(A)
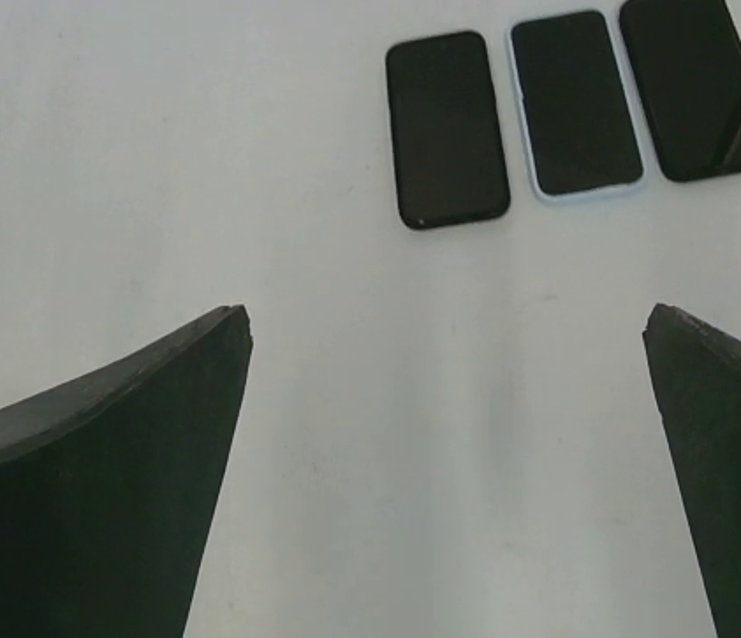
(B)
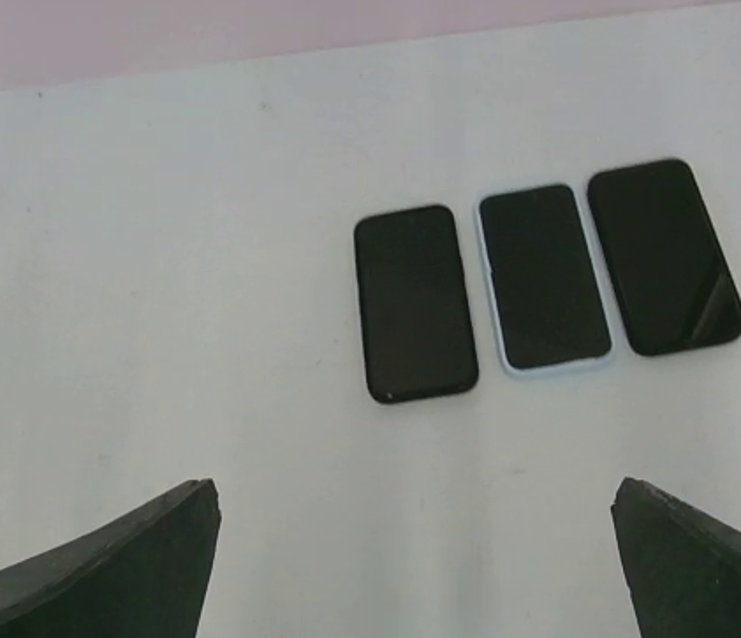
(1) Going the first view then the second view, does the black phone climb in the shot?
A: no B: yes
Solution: A: no
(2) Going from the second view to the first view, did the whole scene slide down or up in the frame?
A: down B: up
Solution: B: up
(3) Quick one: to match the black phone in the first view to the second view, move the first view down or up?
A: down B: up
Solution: A: down
